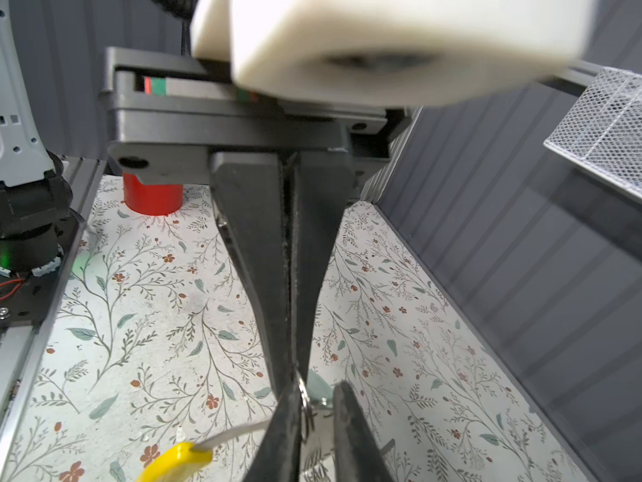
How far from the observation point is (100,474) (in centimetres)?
28.0

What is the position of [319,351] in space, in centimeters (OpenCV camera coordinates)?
(-0.2, 16.4, 45.9)

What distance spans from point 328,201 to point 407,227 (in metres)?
0.801

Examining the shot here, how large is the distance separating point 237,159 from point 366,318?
50.1 cm

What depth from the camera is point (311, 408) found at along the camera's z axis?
0.262 ft

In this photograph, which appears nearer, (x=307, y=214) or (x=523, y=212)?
(x=307, y=214)

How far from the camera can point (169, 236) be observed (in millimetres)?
535

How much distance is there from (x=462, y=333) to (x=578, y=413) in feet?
0.663

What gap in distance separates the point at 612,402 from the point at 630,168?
0.344 m

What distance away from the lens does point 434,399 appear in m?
0.464

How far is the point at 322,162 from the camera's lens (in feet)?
0.303

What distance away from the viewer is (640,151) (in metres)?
0.355

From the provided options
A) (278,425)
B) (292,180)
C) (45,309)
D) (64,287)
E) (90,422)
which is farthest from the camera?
(64,287)

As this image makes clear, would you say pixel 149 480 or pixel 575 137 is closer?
pixel 149 480

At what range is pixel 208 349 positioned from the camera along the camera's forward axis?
403mm

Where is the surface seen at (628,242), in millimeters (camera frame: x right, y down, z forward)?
(471, 1, 442)

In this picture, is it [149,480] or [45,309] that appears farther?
[45,309]

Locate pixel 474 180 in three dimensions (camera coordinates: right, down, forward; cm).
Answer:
(35.6, -13.1, 66.4)

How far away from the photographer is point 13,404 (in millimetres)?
296

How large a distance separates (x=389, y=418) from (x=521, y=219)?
442 millimetres

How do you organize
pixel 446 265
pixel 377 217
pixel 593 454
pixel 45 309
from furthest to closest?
pixel 377 217
pixel 446 265
pixel 593 454
pixel 45 309

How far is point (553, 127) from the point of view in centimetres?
52.7

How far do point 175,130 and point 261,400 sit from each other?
37.4 cm
